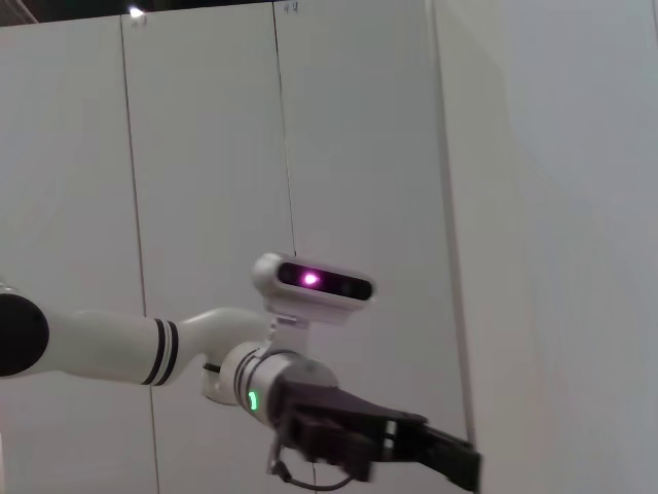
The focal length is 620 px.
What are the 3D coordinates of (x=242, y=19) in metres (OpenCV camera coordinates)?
(-0.193, -0.473, 1.286)

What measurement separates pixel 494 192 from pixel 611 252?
0.355 meters

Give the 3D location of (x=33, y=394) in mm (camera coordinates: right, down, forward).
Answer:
(-660, 317, 1370)

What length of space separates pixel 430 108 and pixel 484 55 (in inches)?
10.18

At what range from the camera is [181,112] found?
1290 millimetres

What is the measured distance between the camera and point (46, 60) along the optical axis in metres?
1.283

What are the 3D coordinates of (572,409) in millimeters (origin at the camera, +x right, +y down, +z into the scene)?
(323, 219, 860)

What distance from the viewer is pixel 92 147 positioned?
1287 millimetres

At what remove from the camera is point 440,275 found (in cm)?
130.1

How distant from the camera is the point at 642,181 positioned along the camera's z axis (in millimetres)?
660

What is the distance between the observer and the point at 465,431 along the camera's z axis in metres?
1.309

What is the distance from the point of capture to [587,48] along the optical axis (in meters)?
0.731

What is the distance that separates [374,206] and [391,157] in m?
0.106

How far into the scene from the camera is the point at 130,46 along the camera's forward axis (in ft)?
4.220

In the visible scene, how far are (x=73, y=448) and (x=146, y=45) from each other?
0.875m

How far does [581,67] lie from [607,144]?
0.106 meters

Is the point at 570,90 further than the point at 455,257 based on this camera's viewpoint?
No

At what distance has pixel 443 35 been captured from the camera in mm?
1241

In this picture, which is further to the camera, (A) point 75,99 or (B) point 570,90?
(A) point 75,99

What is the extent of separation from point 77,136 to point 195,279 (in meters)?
0.378
